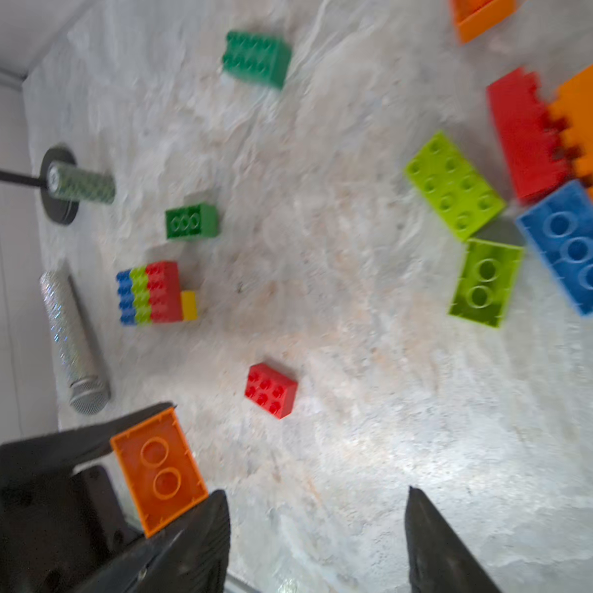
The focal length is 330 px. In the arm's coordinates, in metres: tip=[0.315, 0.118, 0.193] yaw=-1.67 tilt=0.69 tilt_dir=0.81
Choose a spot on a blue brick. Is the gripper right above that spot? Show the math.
Blue brick: pixel (581, 245)
Spot straight below the gripper: (448, 374)
Gap right in the picture: about 0.072 m
Gap up in the picture: about 0.082 m
Picture right, in the arm's axes = (cos(yaw), sin(yaw)) = (cos(-1.67), sin(-1.67)) = (-0.099, -0.995)
Picture up, in the arm's axes = (-sin(yaw), cos(yaw)) = (0.995, -0.099)
Move = gap right * picture right + gap up * picture up = 0.072 * (-0.099, -0.995) + 0.082 * (0.995, -0.099) = (0.074, -0.080) m
Target = tip + move = (0.315, 0.118) + (0.074, -0.080) = (0.389, 0.038) m
Distance to move = sqrt(0.074^2 + (-0.080)^2) = 0.109 m
Lined up (within 0.02 m)? 0.109 >= 0.02, so no
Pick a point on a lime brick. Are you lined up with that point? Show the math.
Lime brick: pixel (452, 185)
Spot straight below the gripper: (448, 374)
Gap right in the picture: about 0.005 m
Gap up in the picture: about 0.121 m
Picture right, in the arm's axes = (cos(yaw), sin(yaw)) = (cos(-1.67), sin(-1.67)) = (-0.099, -0.995)
Picture up, in the arm's axes = (-sin(yaw), cos(yaw)) = (0.995, -0.099)
Move = gap right * picture right + gap up * picture up = 0.005 * (-0.099, -0.995) + 0.121 * (0.995, -0.099) = (0.120, -0.017) m
Target = tip + move = (0.315, 0.118) + (0.120, -0.017) = (0.435, 0.101) m
Distance to move = sqrt(0.120^2 + (-0.017)^2) = 0.121 m
Lined up (within 0.02 m)? 0.121 >= 0.02, so no
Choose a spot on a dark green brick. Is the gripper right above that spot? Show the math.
Dark green brick: pixel (256, 58)
Spot straight below the gripper: (448, 374)
Gap right in the picture: about -0.164 m
Gap up in the picture: about 0.252 m
Picture right, in the arm's axes = (cos(yaw), sin(yaw)) = (cos(-1.67), sin(-1.67)) = (-0.099, -0.995)
Picture up, in the arm's axes = (-sin(yaw), cos(yaw)) = (0.995, -0.099)
Move = gap right * picture right + gap up * picture up = -0.164 * (-0.099, -0.995) + 0.252 * (0.995, -0.099) = (0.267, 0.138) m
Target = tip + move = (0.315, 0.118) + (0.267, 0.138) = (0.582, 0.256) m
Distance to move = sqrt(0.267^2 + 0.138^2) = 0.301 m
Lined up (within 0.02 m)? 0.301 >= 0.02, so no
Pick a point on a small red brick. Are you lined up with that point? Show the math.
Small red brick: pixel (270, 390)
Spot straight below the gripper: (448, 374)
Gap right in the picture: about -0.159 m
Gap up in the picture: about -0.033 m
Picture right, in the arm's axes = (cos(yaw), sin(yaw)) = (cos(-1.67), sin(-1.67)) = (-0.099, -0.995)
Picture up, in the arm's axes = (-sin(yaw), cos(yaw)) = (0.995, -0.099)
Move = gap right * picture right + gap up * picture up = -0.159 * (-0.099, -0.995) + (-0.033) * (0.995, -0.099) = (-0.017, 0.161) m
Target = tip + move = (0.315, 0.118) + (-0.017, 0.161) = (0.298, 0.279) m
Distance to move = sqrt((-0.017)^2 + 0.161^2) = 0.162 m
Lined up (within 0.02 m)? 0.162 >= 0.02, so no
